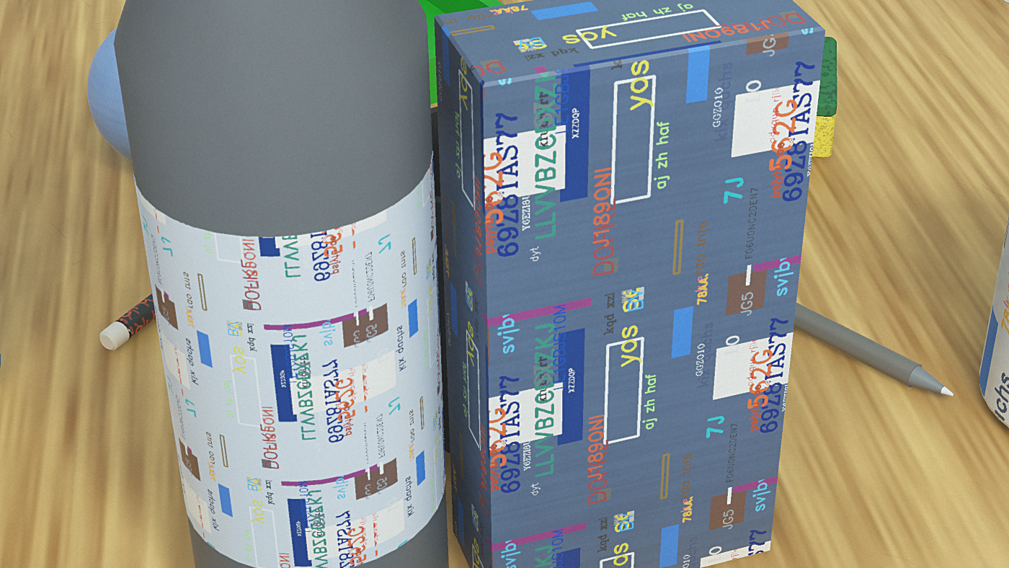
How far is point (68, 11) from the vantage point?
0.853 metres

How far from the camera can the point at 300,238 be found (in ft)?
1.329

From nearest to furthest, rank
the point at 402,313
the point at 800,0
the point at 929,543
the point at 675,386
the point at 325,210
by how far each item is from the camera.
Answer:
the point at 325,210 → the point at 402,313 → the point at 675,386 → the point at 929,543 → the point at 800,0

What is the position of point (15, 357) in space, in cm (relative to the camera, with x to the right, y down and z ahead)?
(-17.7, 2.7, 61.5)

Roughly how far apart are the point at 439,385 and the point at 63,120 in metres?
0.356

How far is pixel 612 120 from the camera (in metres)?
0.421

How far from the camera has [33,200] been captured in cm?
70.5

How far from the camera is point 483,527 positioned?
1.618ft

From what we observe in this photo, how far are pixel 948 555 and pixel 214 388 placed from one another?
238 millimetres

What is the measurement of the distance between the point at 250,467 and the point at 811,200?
0.327 m

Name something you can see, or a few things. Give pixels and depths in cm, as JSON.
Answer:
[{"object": "box", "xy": [621, 273], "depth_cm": 44.9}]

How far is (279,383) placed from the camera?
0.429 m

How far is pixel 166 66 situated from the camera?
38.8cm

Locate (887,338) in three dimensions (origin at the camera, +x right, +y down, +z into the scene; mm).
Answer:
(140, 20, 620)

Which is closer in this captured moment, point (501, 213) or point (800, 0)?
point (501, 213)

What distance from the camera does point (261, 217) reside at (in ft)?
1.315

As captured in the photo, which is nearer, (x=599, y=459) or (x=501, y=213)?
(x=501, y=213)

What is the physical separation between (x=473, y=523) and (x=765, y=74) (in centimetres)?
16.5
